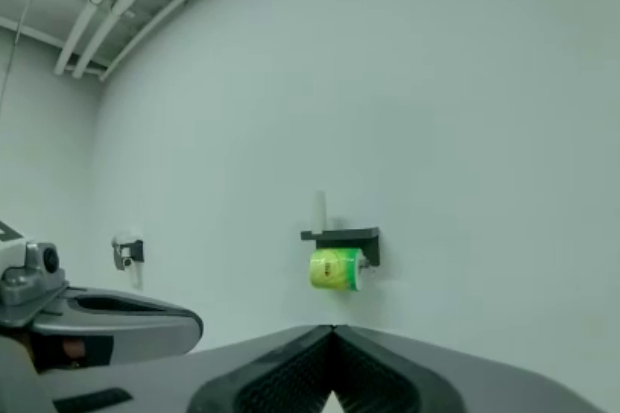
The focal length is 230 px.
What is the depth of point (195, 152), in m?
0.831
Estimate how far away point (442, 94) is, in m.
0.512
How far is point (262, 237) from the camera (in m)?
0.685
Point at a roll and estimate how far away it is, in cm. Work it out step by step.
Position in the image: (335, 269)
Opposite edges: (310, 268), (363, 268)
Span in the image = 363 - 310 = 53 px
Real span ≈ 11.7 cm
Depth = focal length * real span / span in the image = 230 * 11.7 / 53 = 50.8 cm
